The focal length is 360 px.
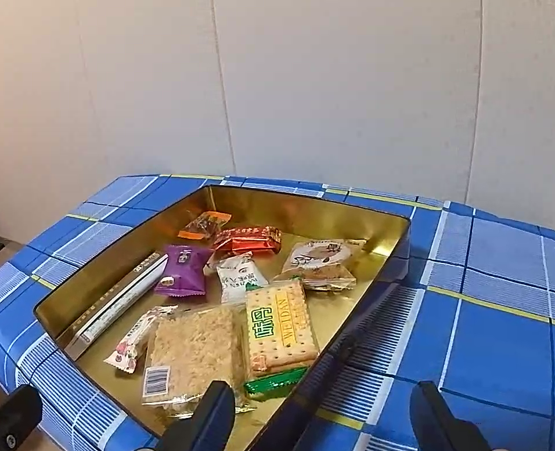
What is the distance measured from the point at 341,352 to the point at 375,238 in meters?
0.148

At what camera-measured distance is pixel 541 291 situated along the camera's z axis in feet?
0.924

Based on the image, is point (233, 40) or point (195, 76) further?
point (195, 76)

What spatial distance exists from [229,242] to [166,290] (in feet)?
0.302

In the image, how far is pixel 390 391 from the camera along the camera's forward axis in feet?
0.729

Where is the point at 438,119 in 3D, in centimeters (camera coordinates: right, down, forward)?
(20.8, -15.0, 43.2)

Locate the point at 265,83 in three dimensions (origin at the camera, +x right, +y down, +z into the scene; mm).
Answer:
(-24, -224, 530)

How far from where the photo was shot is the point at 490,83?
372mm

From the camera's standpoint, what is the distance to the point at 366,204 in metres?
0.461

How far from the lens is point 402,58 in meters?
0.417

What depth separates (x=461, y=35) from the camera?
1.188 feet

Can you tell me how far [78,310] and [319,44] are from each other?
45.1 centimetres

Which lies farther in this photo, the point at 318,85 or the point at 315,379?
the point at 318,85

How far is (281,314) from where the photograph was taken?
26.8 cm

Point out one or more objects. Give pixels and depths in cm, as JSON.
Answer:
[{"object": "gold-lined tin", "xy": [305, 211], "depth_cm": 39.3}, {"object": "white packet", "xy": [239, 278], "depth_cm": 33.6}, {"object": "cracker pack", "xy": [279, 331], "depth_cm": 25.3}, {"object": "pink-flowered bar", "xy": [136, 339], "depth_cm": 28.4}, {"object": "orange sachet", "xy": [205, 226], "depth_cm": 43.5}, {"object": "purple pouch", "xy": [180, 270], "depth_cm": 35.1}]

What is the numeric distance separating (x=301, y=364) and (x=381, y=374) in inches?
2.45

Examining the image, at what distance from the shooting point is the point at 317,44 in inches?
18.22

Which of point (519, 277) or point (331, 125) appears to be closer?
point (519, 277)
